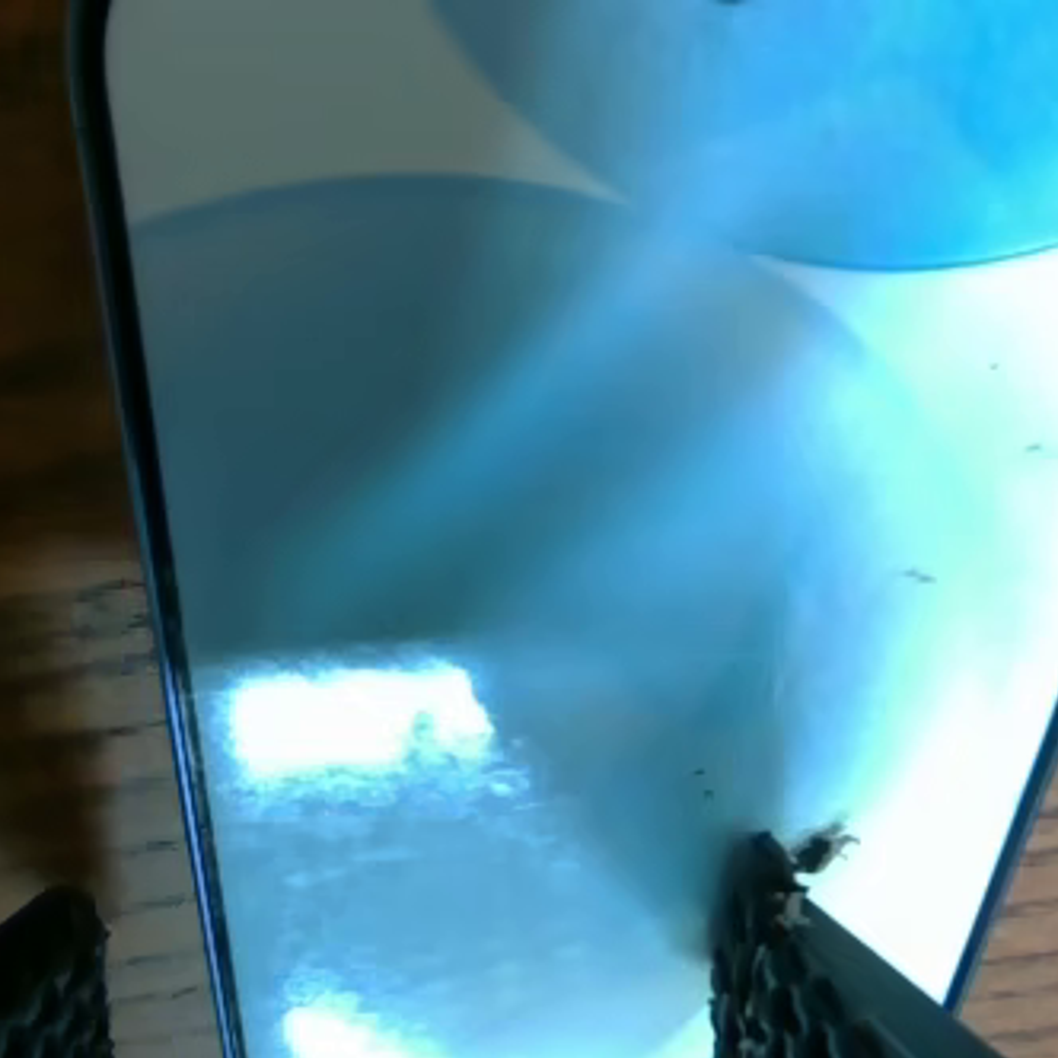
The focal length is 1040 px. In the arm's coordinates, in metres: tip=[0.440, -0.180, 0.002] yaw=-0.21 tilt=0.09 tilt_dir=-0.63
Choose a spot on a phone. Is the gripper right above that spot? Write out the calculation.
Phone: pixel (670, 313)
Where the gripper would land: (366, 914)
Offset right in the picture ≈ 0.020 m
Offset up in the picture ≈ 0.058 m
Picture right, in the arm's axes = (cos(yaw), sin(yaw)) = (cos(-0.21), sin(-0.21)) = (0.978, -0.208)
Picture up, in the arm's axes = (-sin(yaw), cos(yaw)) = (0.208, 0.978)
Move = offset right × picture right + offset up × picture up = 0.020 × (0.978, -0.208) + 0.058 × (0.208, 0.978) = (0.032, 0.053) m
Target = tip + move = (0.440, -0.180) + (0.032, 0.053) = (0.472, -0.127) m
Distance to move = √(0.032² + 0.053²) = 0.062 m
Lined up (within 0.02 m)? 0.062 ≥ 0.02, so no
